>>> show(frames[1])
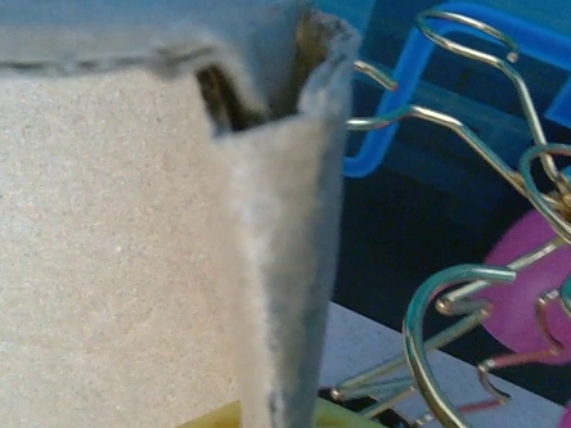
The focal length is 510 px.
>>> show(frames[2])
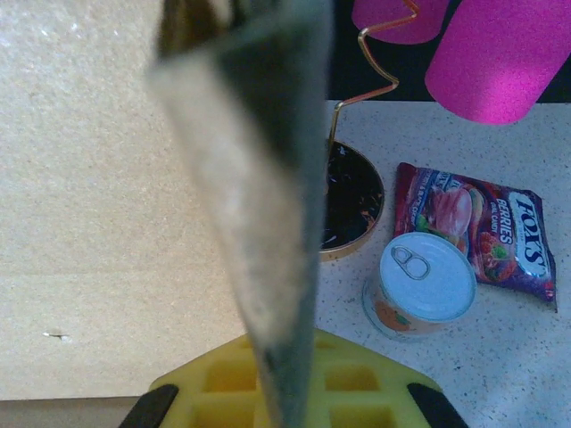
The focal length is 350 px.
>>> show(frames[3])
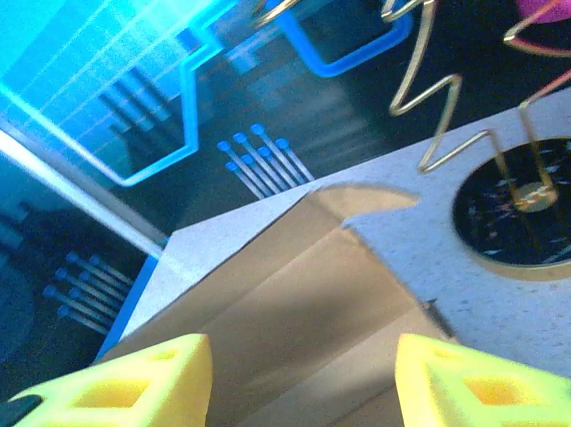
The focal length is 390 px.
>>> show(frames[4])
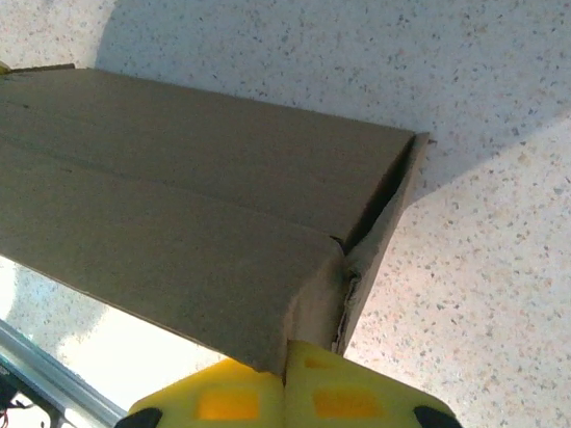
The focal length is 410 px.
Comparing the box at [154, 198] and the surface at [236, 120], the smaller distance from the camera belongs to the box at [154, 198].
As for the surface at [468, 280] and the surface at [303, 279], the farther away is the surface at [468, 280].
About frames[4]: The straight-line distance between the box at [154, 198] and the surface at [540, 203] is 21 centimetres.
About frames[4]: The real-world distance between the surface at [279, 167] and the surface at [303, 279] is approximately 7 centimetres.
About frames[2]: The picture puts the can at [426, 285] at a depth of 27 centimetres.
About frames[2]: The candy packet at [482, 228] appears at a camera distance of 33 centimetres.
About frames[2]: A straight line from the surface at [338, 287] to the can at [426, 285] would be 9 centimetres long.
